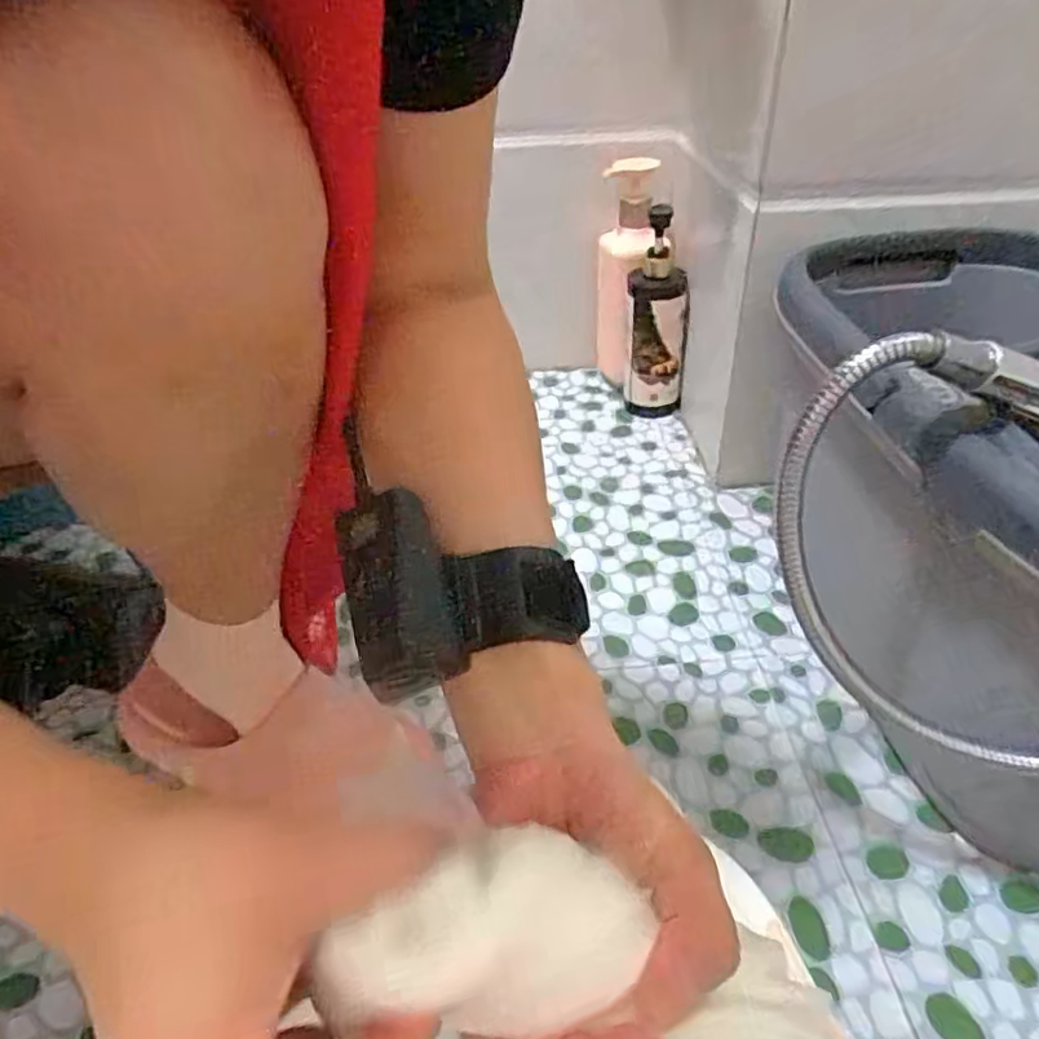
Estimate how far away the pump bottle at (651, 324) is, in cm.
87.0
